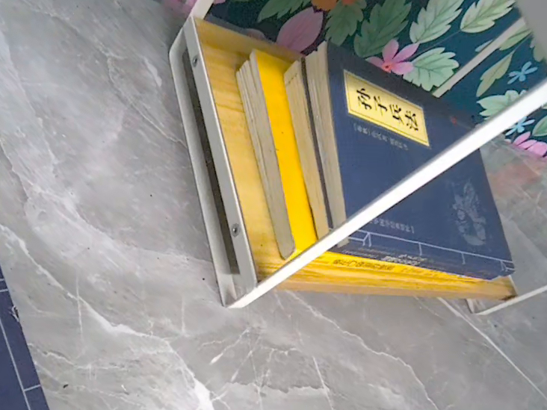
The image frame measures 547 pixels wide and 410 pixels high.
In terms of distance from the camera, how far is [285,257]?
0.323m

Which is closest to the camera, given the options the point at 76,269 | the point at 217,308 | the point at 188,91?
the point at 76,269

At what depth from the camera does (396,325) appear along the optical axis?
0.433 m

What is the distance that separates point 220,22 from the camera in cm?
51.8

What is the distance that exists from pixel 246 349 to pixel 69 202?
142 millimetres

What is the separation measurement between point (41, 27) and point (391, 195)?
259 millimetres

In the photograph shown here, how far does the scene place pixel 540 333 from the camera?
22.75 inches

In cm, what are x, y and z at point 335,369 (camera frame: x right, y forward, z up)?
(4.2, 36.3, -11.0)

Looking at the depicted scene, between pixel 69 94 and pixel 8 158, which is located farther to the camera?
pixel 69 94

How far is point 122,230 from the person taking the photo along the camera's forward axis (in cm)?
30.3

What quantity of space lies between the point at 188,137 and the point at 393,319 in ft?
0.702

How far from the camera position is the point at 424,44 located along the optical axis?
63.1 cm

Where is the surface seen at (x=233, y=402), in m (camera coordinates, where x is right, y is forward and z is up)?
(-0.024, 0.293, -0.111)

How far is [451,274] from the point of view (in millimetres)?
416

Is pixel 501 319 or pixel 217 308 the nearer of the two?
pixel 217 308

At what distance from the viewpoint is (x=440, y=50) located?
0.644 meters

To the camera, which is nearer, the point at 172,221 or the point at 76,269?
the point at 76,269

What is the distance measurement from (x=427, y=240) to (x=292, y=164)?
0.105 metres

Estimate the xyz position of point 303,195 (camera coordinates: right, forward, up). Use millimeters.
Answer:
(15, 346, 4)

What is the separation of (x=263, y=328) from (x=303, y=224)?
6.9 centimetres

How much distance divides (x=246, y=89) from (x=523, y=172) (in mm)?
493

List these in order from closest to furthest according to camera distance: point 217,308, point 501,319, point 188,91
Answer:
point 217,308, point 188,91, point 501,319

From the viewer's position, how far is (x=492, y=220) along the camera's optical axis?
452 millimetres
